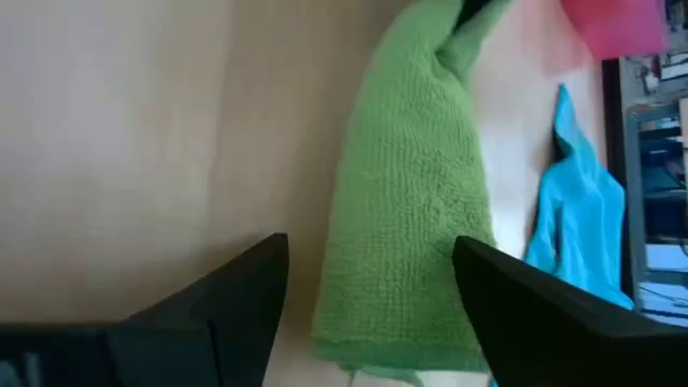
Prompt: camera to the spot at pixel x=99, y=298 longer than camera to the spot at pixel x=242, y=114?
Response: No

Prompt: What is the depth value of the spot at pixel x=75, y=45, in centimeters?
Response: Approx. 8.3 cm

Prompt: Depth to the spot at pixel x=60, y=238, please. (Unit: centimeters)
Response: Approx. 7.8 cm

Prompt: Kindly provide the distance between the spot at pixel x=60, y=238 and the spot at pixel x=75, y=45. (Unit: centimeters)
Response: Approx. 4.6 cm

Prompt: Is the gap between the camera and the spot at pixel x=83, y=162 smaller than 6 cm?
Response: No

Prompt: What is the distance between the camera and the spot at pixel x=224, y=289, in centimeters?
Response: Approx. 6.8 cm

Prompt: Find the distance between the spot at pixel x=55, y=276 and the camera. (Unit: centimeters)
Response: Approx. 7.7 cm

